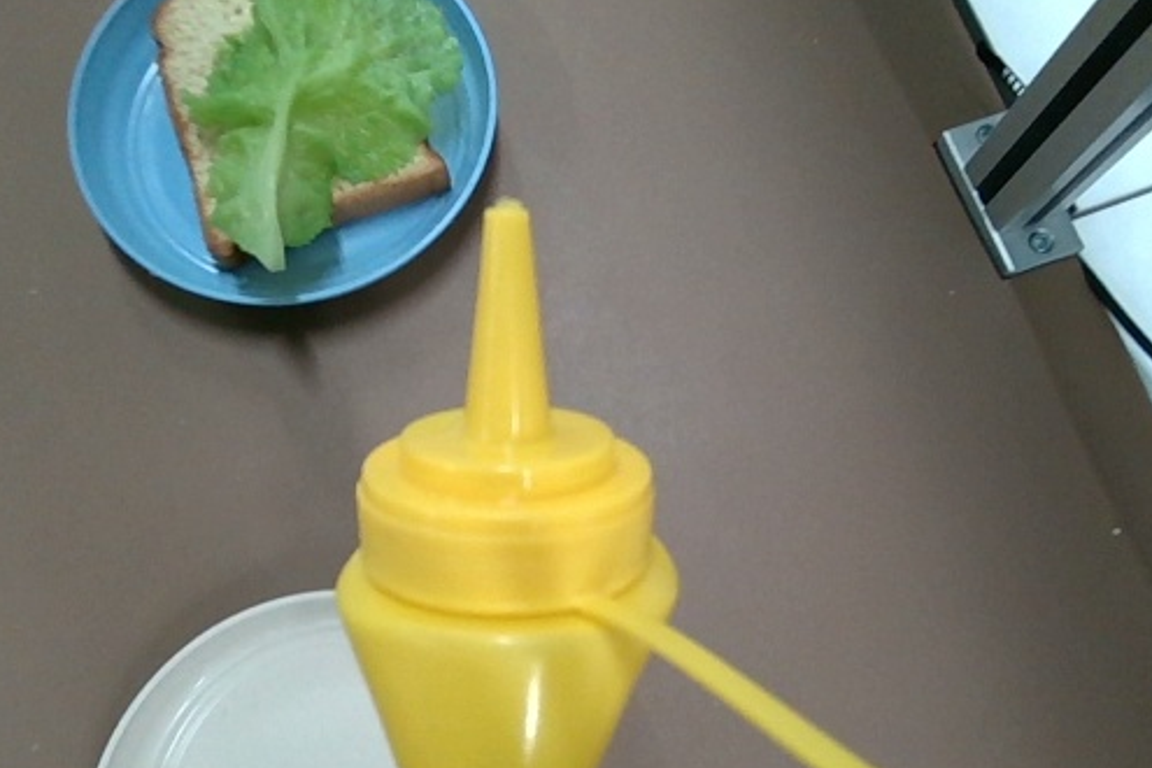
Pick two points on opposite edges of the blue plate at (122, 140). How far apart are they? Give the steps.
Real size ≈ 20.1 cm
Edges: (68, 114), (494, 114)
Size in the image = 494 − 68 = 426 px
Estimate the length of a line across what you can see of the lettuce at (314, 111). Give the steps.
Real size ≈ 10.0 cm
Edges: (212, 72), (416, 151)
Size in the image = √((416 − 212)² + (151 − 72)²) = 219 px
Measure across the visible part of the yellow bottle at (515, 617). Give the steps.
Real size ≈ 4.3 cm
Edges: (362, 664), (674, 569)
Size in the image = √((674 − 362)² + (664 − 569)²) = 326 px
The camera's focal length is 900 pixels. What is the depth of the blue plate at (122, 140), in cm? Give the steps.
Depth = focal length × real size ÷ size in the image = 900 × 20.1 ÷ 426 = 42.5 cm
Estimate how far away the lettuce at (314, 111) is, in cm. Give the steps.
Depth = focal length × real size ÷ size in the image = 900 × 10.0 ÷ 219 = 41.1 cm
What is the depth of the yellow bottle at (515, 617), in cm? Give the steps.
Depth = focal length × real size ÷ size in the image = 900 × 4.3 ÷ 326 = 11.9 cm
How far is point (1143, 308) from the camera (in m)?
0.44
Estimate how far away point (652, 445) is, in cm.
41.6
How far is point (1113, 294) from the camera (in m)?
0.44
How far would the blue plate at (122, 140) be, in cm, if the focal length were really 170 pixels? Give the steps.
Depth = focal length × real size ÷ size in the image = 170 × 20.1 ÷ 426 = 8.0 cm
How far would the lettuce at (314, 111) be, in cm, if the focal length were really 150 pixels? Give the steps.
Depth = focal length × real size ÷ size in the image = 150 × 10.0 ÷ 219 = 6.8 cm
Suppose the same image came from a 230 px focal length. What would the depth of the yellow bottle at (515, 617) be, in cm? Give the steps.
Depth = focal length × real size ÷ size in the image = 230 × 4.3 ÷ 326 = 3.0 cm
